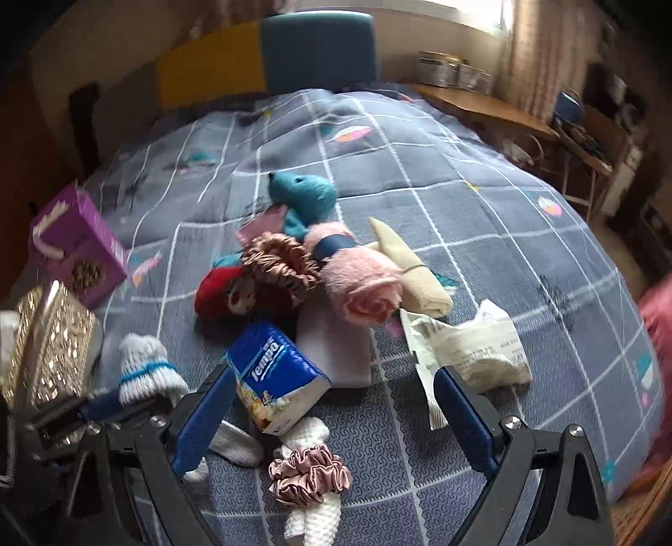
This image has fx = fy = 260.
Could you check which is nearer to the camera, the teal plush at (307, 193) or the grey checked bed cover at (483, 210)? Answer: teal plush
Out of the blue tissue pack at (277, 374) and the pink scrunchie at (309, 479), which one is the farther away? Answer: blue tissue pack
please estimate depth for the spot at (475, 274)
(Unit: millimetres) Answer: 242
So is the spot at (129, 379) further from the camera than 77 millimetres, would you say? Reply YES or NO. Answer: YES
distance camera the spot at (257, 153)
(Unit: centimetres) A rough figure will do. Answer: 38
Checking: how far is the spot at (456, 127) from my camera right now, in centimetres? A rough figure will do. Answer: 58
